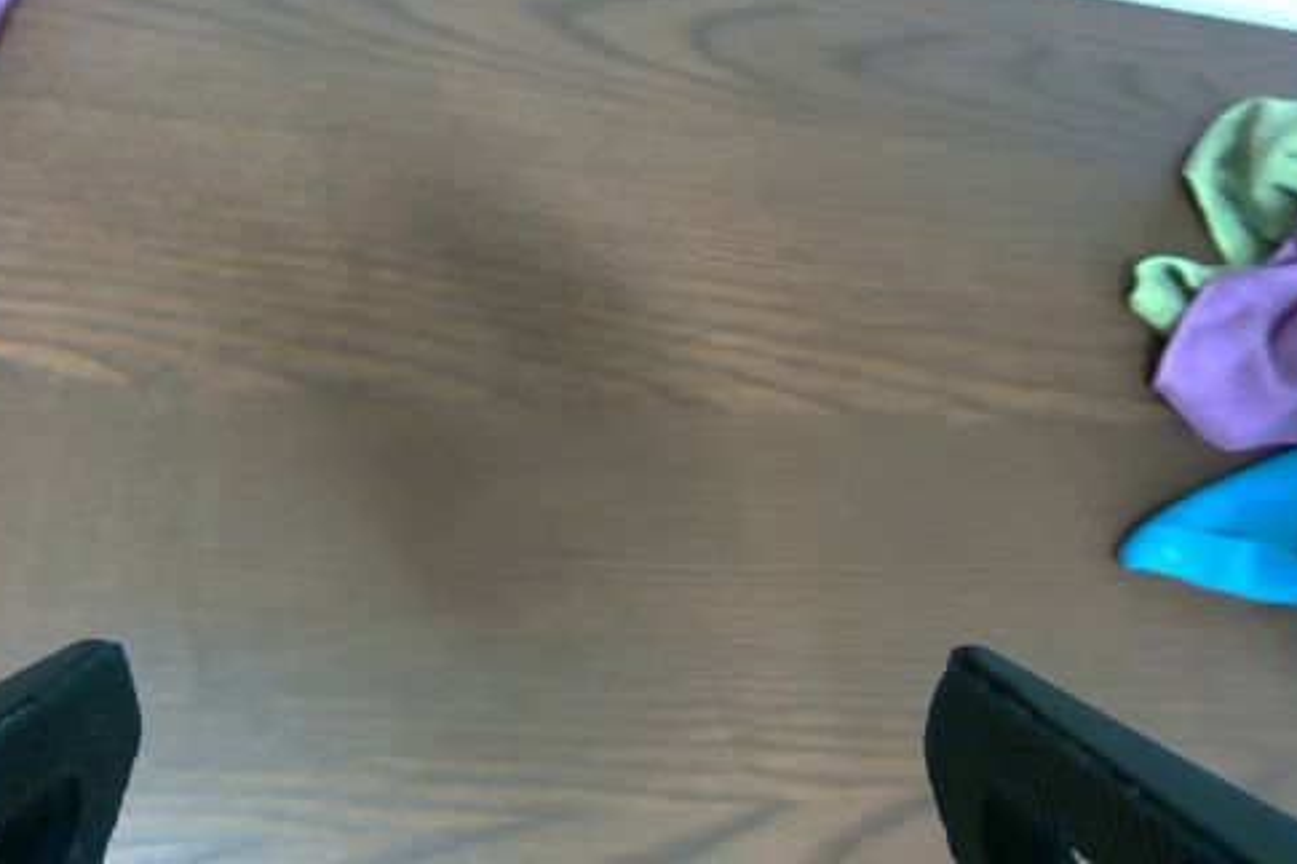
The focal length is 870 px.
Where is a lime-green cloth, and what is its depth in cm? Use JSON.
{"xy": [1282, 156], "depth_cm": 53.7}
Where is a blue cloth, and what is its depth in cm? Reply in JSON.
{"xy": [1263, 538], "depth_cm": 46.6}
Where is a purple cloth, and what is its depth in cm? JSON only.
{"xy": [1271, 341], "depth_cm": 49.2}
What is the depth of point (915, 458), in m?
0.451
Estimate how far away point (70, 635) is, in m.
0.333
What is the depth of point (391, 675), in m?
0.354
